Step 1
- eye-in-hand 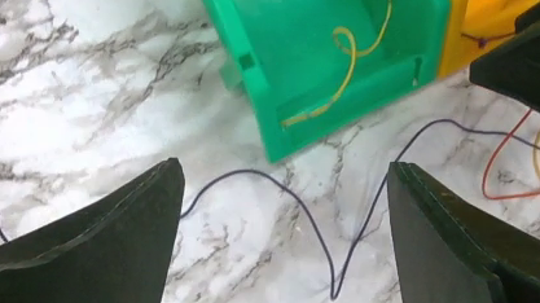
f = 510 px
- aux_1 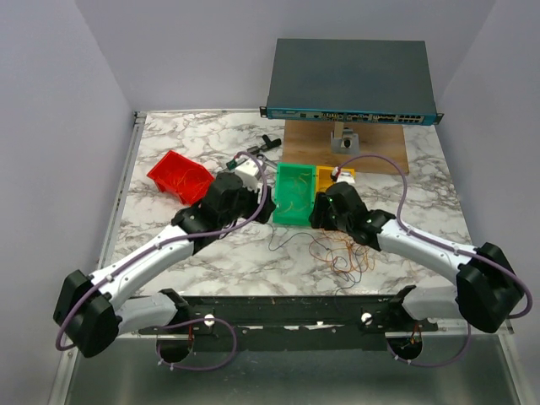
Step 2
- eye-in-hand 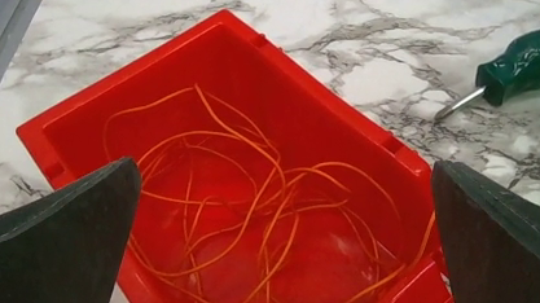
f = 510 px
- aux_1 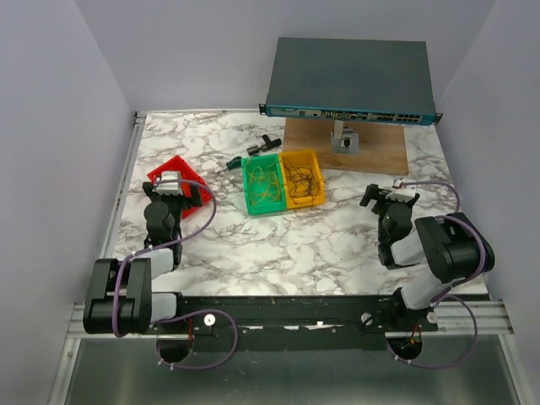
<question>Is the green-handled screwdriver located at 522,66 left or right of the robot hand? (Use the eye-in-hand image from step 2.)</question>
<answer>Right</answer>
